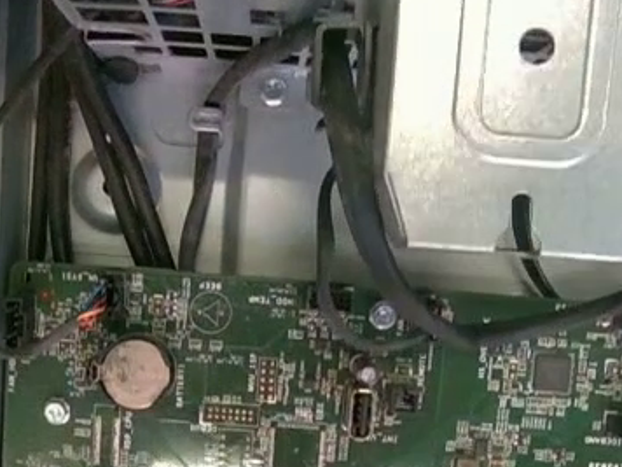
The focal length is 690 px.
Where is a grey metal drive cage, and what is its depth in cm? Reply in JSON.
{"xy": [521, 84], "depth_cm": 11.9}
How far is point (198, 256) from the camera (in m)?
0.221
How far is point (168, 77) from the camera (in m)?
0.218
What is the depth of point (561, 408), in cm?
20.8
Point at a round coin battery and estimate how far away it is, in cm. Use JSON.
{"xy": [135, 368], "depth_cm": 20.2}
